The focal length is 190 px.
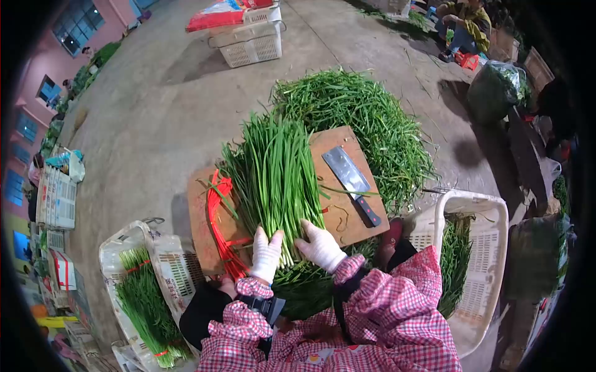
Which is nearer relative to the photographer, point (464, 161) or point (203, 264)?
point (203, 264)

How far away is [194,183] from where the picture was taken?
0.62 m

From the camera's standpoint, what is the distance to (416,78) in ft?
3.38

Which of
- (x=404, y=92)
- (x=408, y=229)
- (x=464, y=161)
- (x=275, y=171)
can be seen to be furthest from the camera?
(x=404, y=92)

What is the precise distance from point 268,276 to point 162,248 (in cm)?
57.7

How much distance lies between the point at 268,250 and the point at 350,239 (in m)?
0.25

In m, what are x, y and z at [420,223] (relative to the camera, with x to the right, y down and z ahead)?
(0.479, 0.154, 0.582)

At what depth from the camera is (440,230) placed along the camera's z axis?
0.42 metres

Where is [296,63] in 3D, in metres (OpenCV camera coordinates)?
(0.035, -0.826, 1.153)

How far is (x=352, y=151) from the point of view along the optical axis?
1.948ft

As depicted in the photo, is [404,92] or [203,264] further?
[404,92]

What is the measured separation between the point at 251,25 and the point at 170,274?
1322 millimetres

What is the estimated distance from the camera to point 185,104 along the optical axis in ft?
3.72

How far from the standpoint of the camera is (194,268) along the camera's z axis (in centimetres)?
71.2

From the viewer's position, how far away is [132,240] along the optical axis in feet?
2.35

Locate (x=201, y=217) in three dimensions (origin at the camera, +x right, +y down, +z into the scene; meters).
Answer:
(-0.301, 0.119, 0.583)

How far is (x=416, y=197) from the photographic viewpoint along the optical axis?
2.640 ft

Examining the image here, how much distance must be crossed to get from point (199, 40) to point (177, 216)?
1853 mm

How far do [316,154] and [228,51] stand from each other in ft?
3.37

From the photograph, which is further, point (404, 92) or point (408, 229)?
point (404, 92)

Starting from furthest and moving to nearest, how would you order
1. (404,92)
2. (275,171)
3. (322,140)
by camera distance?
1. (404,92)
2. (322,140)
3. (275,171)

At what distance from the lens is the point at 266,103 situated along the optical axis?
3.422ft

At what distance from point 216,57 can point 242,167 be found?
4.148ft
